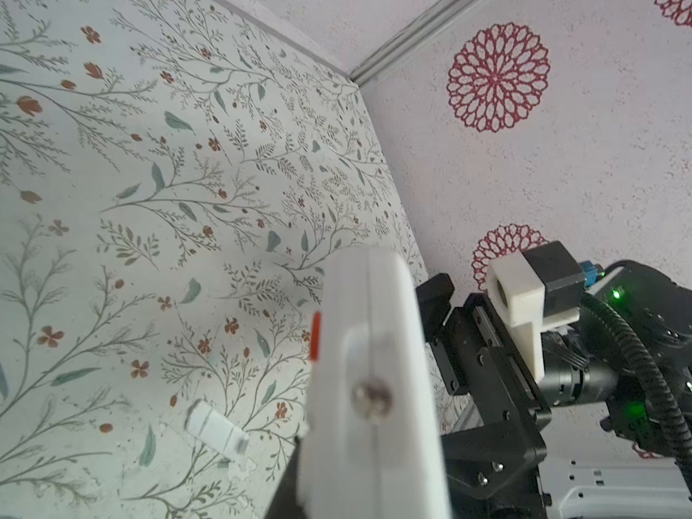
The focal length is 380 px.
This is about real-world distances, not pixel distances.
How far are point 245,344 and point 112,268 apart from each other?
5.35 inches

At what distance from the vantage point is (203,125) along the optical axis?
44.0 cm

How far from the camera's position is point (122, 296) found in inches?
12.21

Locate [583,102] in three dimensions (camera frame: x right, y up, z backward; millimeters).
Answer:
(454, 282, -687)

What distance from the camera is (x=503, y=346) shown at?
0.885 feet

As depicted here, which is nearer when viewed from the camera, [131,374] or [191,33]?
[131,374]

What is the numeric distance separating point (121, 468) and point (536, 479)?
39.6 cm

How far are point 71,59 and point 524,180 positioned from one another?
29.25 inches

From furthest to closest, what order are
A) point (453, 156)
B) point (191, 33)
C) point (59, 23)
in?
1. point (453, 156)
2. point (191, 33)
3. point (59, 23)

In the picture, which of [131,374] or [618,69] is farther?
[618,69]

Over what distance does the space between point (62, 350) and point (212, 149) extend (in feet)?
0.81

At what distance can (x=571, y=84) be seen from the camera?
694 mm

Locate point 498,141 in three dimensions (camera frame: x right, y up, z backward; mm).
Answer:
(324, 236, -780)

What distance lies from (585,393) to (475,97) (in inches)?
26.48

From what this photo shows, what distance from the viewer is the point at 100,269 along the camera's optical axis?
11.97 inches

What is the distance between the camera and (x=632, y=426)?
11.36 inches

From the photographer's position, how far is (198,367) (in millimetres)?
340

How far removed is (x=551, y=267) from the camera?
0.690ft

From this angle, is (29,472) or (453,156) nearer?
(29,472)

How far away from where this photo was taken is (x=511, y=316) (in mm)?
216

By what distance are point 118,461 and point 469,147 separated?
77.8 centimetres

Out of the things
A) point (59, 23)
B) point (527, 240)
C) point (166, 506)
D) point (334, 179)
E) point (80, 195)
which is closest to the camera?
point (166, 506)

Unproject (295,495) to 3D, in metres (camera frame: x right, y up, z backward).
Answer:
(-0.009, -0.042, -0.075)
